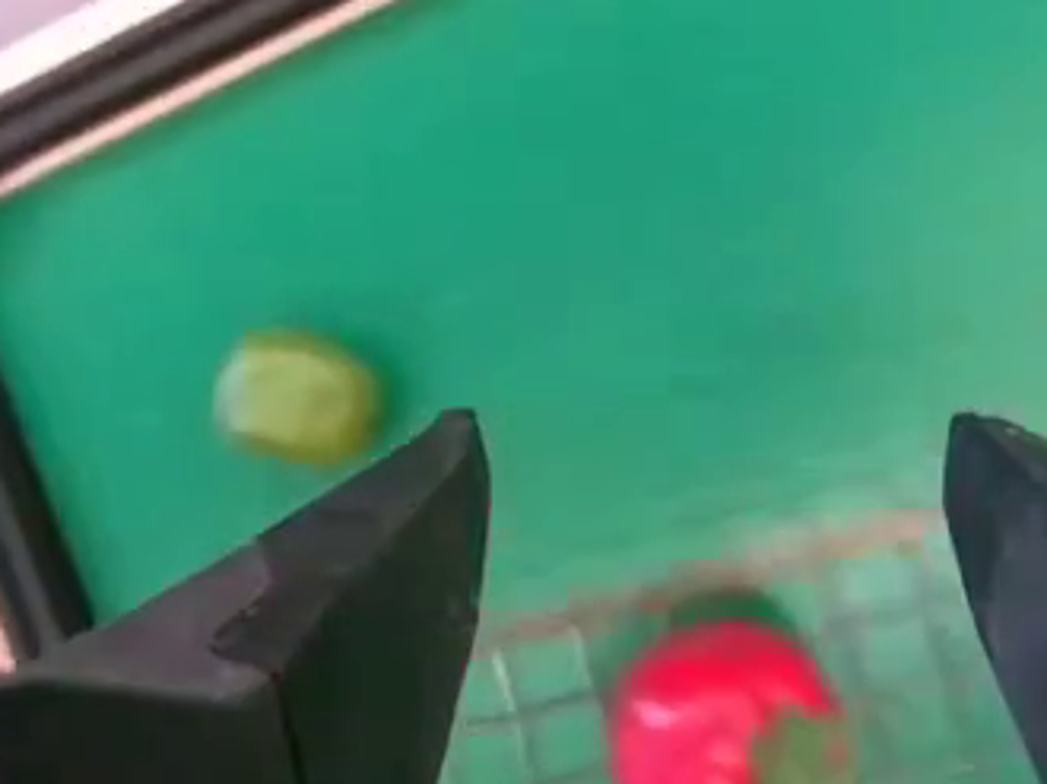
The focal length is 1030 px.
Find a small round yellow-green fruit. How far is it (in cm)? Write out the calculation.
Location: (296, 388)
Edges: (219, 375), (379, 415)
Size in the image = sqrt((379 - 219)**2 + (415 - 375)**2) = 165 px
True size ~ 5.2 cm
Depth = focal length * true size / size in the image = 1030 * 5.2 / 165 = 32.5 cm
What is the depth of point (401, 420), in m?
0.358
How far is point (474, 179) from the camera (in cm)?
36.0
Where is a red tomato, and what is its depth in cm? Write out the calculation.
Location: (728, 741)
Edges: (607, 730), (845, 730)
Size in the image = 845 - 607 = 238 px
True size ~ 6.8 cm
Depth = focal length * true size / size in the image = 1030 * 6.8 / 238 = 29.4 cm
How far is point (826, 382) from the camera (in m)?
0.341
